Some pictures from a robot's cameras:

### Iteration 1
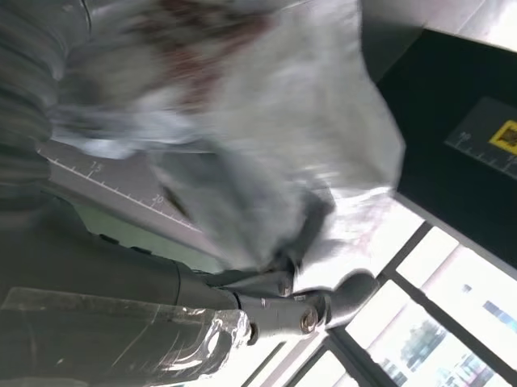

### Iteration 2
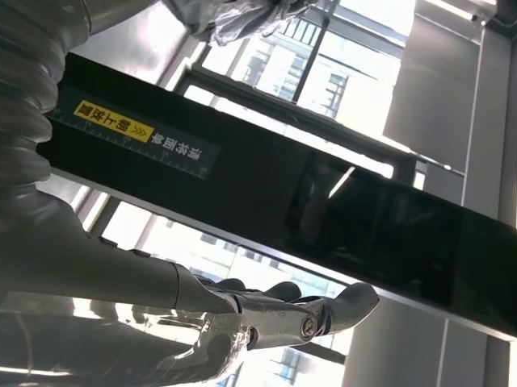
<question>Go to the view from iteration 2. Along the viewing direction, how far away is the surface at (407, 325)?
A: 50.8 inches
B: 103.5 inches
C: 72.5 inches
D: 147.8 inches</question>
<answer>B</answer>
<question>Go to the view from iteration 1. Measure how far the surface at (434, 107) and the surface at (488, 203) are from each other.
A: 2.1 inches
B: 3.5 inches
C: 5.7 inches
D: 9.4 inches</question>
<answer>B</answer>
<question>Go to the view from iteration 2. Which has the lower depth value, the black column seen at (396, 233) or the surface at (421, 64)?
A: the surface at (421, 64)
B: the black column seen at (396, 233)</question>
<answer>B</answer>
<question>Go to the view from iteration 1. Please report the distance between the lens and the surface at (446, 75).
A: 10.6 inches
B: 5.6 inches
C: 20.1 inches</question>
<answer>A</answer>
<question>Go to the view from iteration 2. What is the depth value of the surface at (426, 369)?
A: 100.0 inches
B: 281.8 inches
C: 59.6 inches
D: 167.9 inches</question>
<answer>A</answer>
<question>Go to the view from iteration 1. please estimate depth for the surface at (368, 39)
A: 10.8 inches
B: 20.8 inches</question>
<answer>A</answer>
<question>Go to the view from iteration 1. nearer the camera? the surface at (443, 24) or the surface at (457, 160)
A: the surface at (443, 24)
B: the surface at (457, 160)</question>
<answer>B</answer>
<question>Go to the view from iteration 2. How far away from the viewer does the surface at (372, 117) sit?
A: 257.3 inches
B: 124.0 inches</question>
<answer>B</answer>
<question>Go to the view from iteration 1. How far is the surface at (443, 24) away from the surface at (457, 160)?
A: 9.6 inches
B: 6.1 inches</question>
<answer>B</answer>
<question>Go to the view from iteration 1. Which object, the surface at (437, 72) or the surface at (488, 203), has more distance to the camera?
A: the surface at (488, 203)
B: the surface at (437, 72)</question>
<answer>B</answer>
